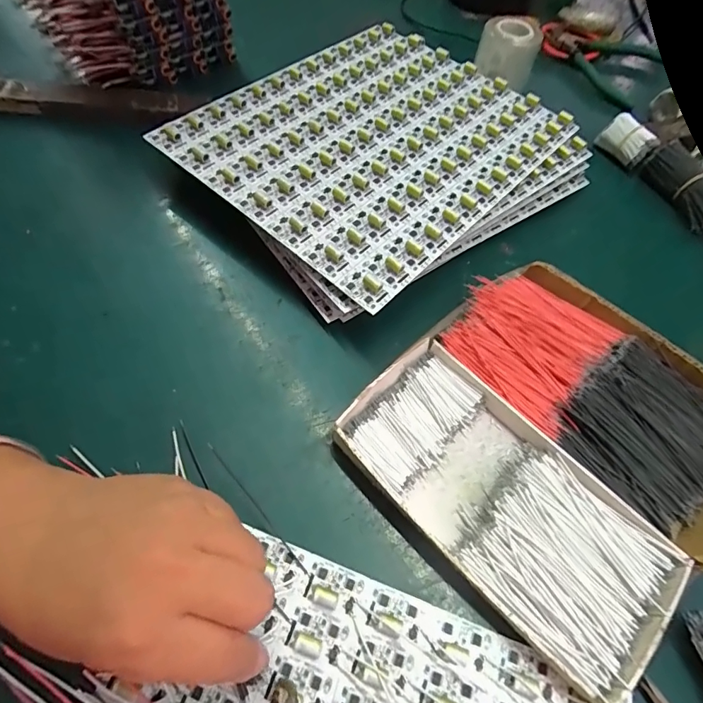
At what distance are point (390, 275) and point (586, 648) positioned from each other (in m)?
0.229

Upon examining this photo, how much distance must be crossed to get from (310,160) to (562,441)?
0.270 meters

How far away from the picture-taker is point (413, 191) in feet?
1.086

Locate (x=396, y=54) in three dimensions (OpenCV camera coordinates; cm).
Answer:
(4.3, -28.7, 42.7)

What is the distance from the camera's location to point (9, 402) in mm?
265

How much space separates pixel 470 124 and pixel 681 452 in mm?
296

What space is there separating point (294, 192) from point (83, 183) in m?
0.194

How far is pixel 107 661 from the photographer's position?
0.155 metres

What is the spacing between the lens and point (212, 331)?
0.305 m

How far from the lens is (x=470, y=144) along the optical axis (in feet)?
1.199

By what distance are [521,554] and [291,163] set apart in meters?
0.305

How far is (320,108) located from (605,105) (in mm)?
341

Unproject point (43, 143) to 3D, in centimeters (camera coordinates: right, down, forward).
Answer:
(-28.2, -19.0, 40.5)

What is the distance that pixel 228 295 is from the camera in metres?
0.324

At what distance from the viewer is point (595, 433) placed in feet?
0.895

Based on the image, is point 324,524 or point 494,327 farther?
point 494,327

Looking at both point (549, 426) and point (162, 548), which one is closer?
point (162, 548)

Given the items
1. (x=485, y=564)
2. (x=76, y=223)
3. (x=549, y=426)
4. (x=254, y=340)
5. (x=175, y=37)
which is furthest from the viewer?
(x=175, y=37)

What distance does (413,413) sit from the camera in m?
0.276

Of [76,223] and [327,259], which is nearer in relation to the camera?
[327,259]

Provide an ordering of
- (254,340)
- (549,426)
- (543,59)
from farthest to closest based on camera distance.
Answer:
(543,59) > (254,340) > (549,426)

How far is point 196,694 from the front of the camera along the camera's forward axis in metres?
0.207

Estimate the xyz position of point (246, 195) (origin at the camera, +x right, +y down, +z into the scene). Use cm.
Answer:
(-7.6, -11.3, 32.1)
